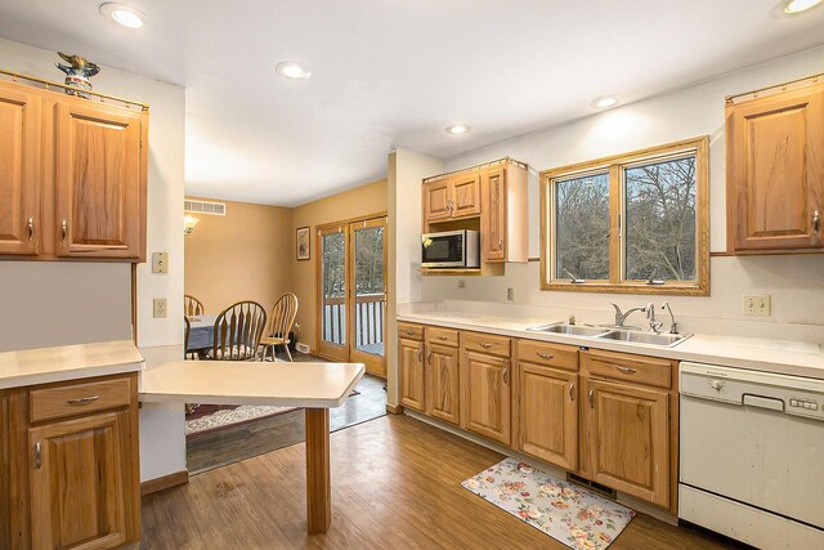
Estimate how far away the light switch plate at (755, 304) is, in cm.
219.1
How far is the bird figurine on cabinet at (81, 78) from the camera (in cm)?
196.5
